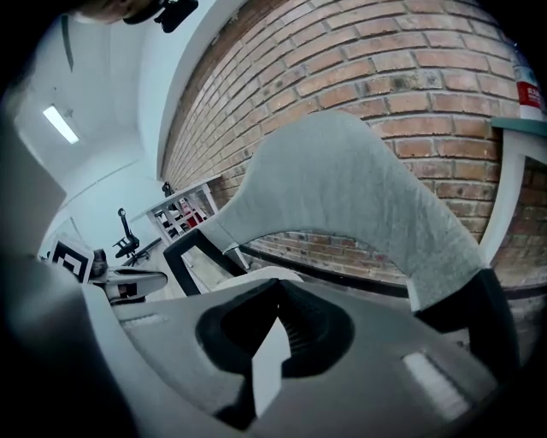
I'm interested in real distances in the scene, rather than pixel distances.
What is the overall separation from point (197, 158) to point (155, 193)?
2848mm

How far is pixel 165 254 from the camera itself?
249 millimetres

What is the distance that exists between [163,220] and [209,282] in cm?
206.5

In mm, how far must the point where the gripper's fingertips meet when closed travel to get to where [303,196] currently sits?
216

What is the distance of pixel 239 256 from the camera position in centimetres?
94.8

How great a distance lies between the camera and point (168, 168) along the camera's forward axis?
163.5 centimetres

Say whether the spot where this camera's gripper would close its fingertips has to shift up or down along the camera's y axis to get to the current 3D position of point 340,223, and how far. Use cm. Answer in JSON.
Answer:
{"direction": "up", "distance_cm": 3.6}

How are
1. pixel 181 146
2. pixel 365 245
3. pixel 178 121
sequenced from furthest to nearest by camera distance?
pixel 181 146, pixel 178 121, pixel 365 245

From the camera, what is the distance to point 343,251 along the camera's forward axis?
0.532 meters

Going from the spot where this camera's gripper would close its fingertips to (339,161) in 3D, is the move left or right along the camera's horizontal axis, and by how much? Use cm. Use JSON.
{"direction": "right", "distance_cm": 12.2}

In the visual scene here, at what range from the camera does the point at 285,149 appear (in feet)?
0.896

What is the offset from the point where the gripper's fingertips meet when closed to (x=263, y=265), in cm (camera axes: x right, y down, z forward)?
(-9.0, 35.1, 88.9)

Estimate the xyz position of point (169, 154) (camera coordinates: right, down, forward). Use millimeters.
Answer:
(-1410, -812, 1334)

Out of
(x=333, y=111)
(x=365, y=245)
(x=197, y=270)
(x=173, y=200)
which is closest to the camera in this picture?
(x=333, y=111)

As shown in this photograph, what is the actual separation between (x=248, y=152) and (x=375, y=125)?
0.512m

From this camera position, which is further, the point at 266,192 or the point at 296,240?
the point at 296,240

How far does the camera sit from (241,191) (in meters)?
0.340

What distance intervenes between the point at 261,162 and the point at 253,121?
1.000 feet

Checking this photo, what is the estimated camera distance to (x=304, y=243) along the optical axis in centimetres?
65.8

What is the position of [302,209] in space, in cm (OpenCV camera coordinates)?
(6.3, -1.5, 30.3)

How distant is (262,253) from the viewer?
1.015 meters

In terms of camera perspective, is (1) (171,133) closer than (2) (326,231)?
No

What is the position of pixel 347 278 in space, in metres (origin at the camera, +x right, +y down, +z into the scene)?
(0.374, 0.329, 0.585)

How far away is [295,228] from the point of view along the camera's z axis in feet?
1.119

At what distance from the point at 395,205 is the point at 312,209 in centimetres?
16.8

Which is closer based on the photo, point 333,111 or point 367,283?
point 333,111

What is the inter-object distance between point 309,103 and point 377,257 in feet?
2.016
